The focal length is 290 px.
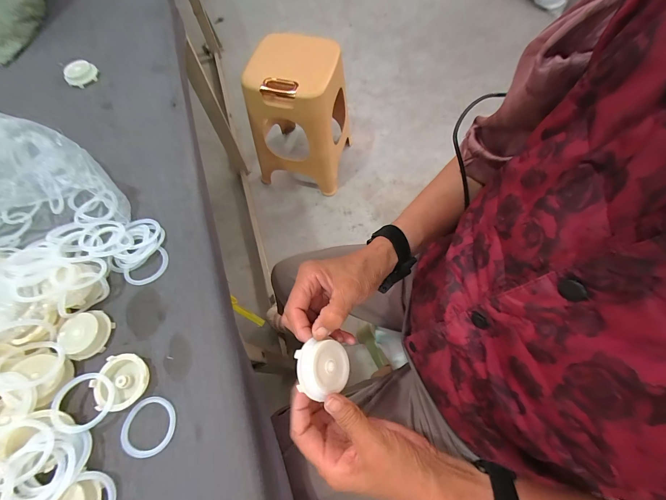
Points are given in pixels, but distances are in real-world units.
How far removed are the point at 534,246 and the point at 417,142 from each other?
1380mm

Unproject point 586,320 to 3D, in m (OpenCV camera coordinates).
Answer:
(0.157, 0.044, 0.179)

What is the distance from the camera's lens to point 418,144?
1448 mm

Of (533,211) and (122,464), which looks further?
(122,464)

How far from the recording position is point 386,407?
0.426 metres

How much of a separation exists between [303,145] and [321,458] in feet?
4.714

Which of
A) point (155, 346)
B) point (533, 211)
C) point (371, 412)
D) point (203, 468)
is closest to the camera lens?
point (533, 211)

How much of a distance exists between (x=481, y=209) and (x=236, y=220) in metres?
1.120

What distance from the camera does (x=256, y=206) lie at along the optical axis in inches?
49.95

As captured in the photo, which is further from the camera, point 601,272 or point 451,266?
point 451,266

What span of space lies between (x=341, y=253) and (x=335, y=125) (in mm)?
996

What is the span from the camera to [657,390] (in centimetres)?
14.9

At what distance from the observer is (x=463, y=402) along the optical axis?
0.336m

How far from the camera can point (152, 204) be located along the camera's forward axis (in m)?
0.443

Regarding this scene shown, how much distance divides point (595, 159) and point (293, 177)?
48.30 inches

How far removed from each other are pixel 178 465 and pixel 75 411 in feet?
0.469

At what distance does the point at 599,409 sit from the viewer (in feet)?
0.570

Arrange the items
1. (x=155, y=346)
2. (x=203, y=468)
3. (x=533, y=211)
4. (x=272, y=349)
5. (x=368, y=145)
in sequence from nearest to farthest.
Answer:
(x=533, y=211)
(x=203, y=468)
(x=155, y=346)
(x=272, y=349)
(x=368, y=145)

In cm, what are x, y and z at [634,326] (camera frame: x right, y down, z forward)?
(16.5, 4.2, 15.8)

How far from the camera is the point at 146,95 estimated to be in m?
0.557

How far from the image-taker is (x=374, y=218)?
1309 millimetres

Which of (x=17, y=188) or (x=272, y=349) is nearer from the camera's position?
(x=17, y=188)

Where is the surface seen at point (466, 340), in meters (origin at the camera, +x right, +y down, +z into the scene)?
(0.128, 0.087, 0.277)
